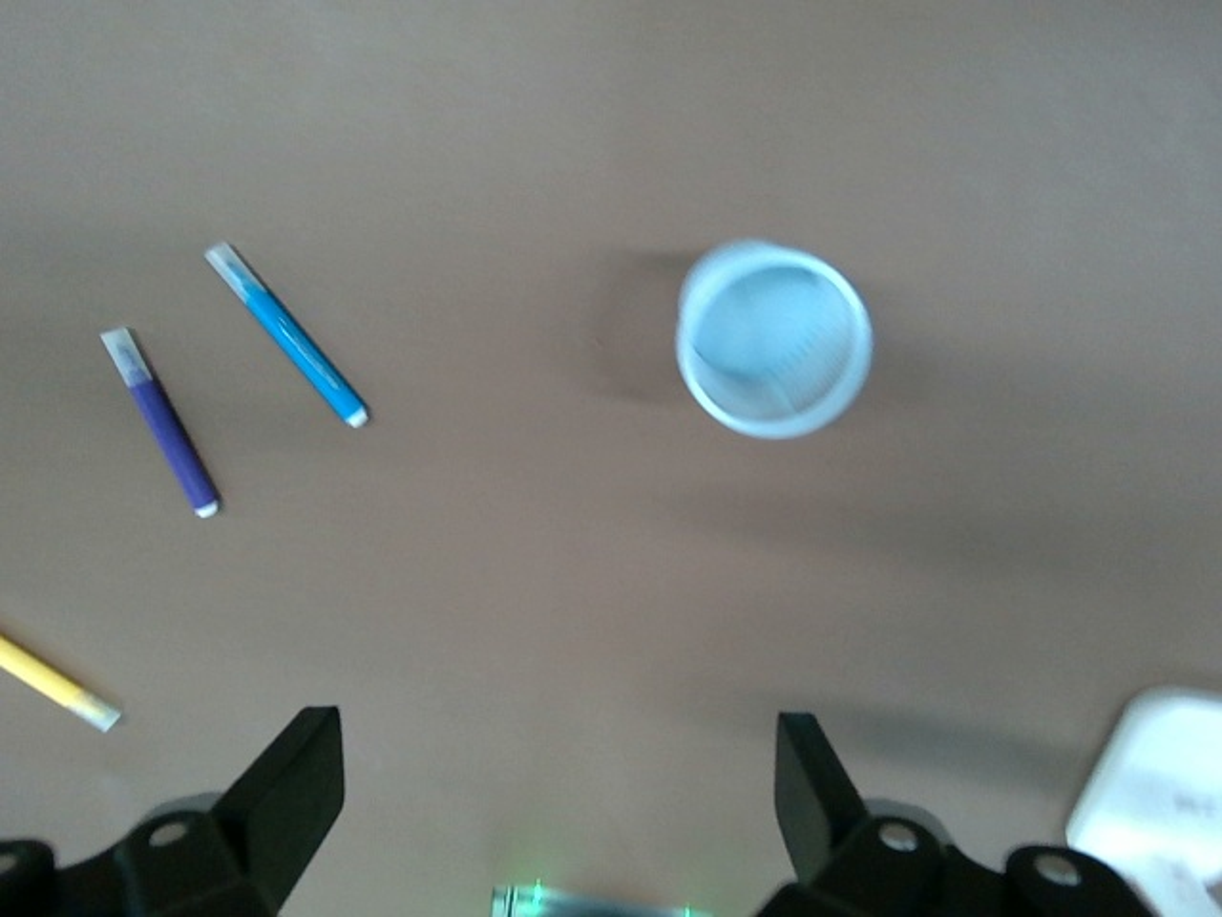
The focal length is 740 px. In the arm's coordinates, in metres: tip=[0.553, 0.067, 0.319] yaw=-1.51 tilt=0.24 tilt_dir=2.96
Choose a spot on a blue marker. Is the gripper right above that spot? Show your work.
Blue marker: pixel (235, 272)
Spot straight below the gripper: (622, 381)
Offset right in the picture ≈ -0.235 m
Offset up in the picture ≈ 0.069 m
Picture right, in the arm's axes = (cos(yaw), sin(yaw)) = (cos(-1.51), sin(-1.51)) = (0.061, -0.998)
Picture up, in the arm's axes = (-sin(yaw), cos(yaw)) = (0.998, 0.061)
Move = offset right * picture right + offset up * picture up = -0.235 * (0.061, -0.998) + 0.069 * (0.998, 0.061) = (0.055, 0.239) m
Goal = tip + move = (0.553, 0.067) + (0.055, 0.239) = (0.608, 0.306) m
Length of the move = sqrt(0.055^2 + 0.239^2) = 0.245 m
Lined up (within 0.02 m)? 0.245 >= 0.02, so no
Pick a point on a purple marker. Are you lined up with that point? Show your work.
Purple marker: pixel (146, 390)
Spot straight below the gripper: (622, 381)
Offset right in the picture ≈ -0.309 m
Offset up in the picture ≈ -0.004 m
Picture right, in the arm's axes = (cos(yaw), sin(yaw)) = (cos(-1.51), sin(-1.51)) = (0.061, -0.998)
Picture up, in the arm's axes = (-sin(yaw), cos(yaw)) = (0.998, 0.061)
Move = offset right * picture right + offset up * picture up = -0.309 * (0.061, -0.998) + (-0.004) * (0.998, 0.061) = (-0.023, 0.308) m
Goal = tip + move = (0.553, 0.067) + (-0.023, 0.308) = (0.530, 0.375) m
Length of the move = sqrt((-0.023)^2 + 0.308^2) = 0.309 m
Lined up (within 0.02 m)? 0.309 >= 0.02, so no
